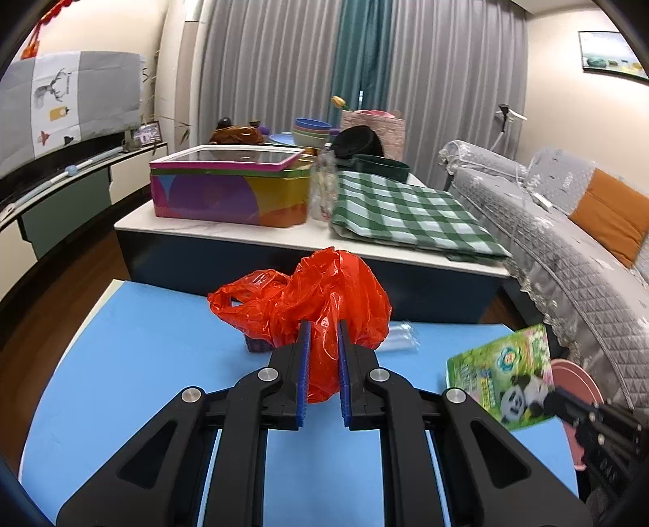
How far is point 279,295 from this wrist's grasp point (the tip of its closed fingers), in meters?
0.04

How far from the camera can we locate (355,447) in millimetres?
186

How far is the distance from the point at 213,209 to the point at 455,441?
332mm

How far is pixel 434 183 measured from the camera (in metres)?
1.99

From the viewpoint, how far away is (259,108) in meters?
1.72

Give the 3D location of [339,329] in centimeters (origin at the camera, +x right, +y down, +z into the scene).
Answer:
(0.7, 3.0, 11.3)

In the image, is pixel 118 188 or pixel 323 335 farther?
pixel 118 188

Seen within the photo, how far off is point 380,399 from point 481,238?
0.33 m

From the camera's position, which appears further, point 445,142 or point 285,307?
point 445,142

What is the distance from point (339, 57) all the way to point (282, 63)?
461 mm

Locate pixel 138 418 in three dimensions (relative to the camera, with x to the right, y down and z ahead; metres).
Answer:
(-0.188, 0.156, 0.162)

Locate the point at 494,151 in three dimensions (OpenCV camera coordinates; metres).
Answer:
(1.487, -0.997, 1.658)

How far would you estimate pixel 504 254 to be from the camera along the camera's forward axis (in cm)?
28.4

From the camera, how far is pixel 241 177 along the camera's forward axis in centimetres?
27.3

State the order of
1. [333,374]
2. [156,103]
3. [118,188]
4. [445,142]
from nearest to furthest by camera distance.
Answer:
[333,374], [118,188], [156,103], [445,142]

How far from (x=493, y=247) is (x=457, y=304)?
0.10 meters

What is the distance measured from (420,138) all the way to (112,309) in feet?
7.18

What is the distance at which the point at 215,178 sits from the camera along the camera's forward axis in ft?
0.90

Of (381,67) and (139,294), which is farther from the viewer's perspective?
(381,67)

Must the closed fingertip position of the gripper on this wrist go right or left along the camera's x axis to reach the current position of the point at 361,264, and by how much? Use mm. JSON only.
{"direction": "right", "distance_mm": 20}

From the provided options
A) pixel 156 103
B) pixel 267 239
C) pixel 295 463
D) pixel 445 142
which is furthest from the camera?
pixel 445 142

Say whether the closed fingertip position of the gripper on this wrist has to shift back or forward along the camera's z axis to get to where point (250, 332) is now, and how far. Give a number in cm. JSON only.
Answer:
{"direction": "forward", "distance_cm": 2.2}

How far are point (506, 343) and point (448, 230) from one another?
0.19 m

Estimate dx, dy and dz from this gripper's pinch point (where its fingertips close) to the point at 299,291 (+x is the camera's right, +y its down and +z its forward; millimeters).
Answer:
(-14, -20, 7)

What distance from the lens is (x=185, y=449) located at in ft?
0.14

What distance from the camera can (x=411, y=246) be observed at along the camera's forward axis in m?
0.29

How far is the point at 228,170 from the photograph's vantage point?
26.9 cm
